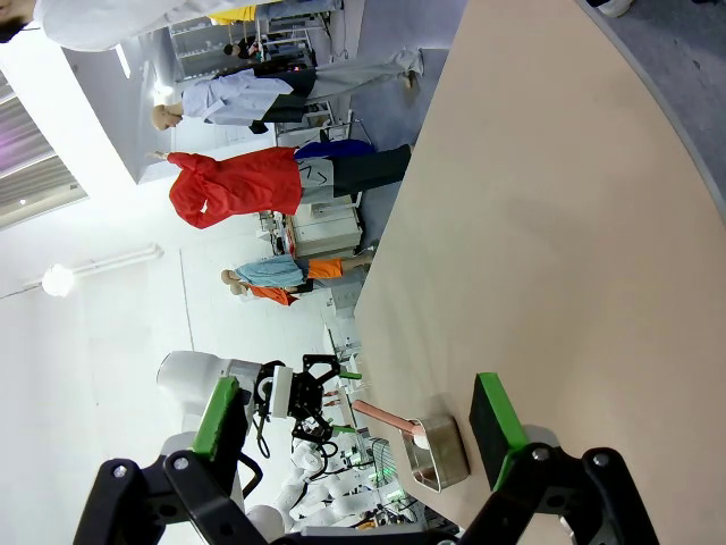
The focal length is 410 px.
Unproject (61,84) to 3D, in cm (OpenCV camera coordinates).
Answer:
(-224.1, -143.8, 220.7)

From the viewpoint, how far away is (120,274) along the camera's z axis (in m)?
4.552

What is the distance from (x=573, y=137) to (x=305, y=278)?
4159 mm

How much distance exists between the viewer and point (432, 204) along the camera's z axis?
1.761 feet

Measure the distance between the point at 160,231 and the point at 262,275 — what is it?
4.631 ft

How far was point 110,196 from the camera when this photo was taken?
3.518 meters

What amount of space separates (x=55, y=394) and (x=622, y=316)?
545.6cm

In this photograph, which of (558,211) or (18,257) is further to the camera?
(18,257)

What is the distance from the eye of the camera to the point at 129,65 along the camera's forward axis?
3203 millimetres

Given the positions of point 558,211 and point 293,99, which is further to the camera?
point 293,99

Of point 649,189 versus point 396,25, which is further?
point 396,25

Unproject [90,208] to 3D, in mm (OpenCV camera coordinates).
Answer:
(-2867, -738, 3598)

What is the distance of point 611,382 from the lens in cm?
26.6

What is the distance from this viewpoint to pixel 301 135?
13.300 feet

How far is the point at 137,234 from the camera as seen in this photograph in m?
4.248

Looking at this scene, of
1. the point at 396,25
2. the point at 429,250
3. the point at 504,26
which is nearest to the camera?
the point at 504,26

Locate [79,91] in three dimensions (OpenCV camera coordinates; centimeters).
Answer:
(-214.8, -141.4, 234.7)

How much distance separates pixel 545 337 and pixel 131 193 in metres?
4.183

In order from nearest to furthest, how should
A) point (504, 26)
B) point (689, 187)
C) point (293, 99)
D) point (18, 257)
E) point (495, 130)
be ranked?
point (689, 187) → point (504, 26) → point (495, 130) → point (293, 99) → point (18, 257)

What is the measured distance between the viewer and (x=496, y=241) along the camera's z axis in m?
0.402

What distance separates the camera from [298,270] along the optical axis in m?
4.271

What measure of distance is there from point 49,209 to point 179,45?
2.587 m

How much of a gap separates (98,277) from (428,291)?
5.162 metres
